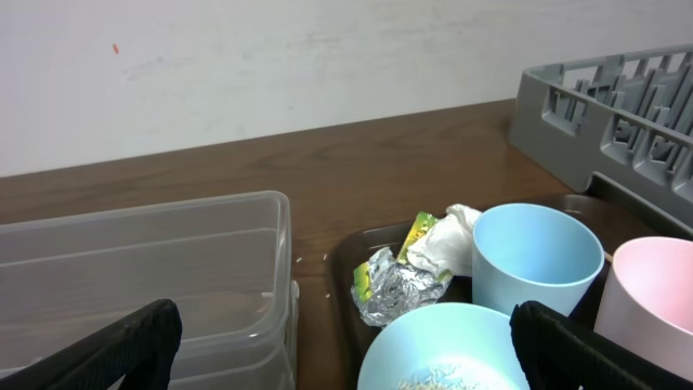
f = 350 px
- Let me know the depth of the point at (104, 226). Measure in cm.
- Somewhere near 26.7 centimeters.
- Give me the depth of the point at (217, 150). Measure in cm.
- Roughly 57.4 centimeters from the viewpoint.
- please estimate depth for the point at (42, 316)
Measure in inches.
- The point at (42, 316) sits about 12.0 inches away.
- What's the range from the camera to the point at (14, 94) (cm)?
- About 50.1 centimeters.
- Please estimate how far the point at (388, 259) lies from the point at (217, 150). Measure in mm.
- It comes to 417 millimeters.
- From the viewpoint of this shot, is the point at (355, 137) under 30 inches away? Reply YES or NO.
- YES.
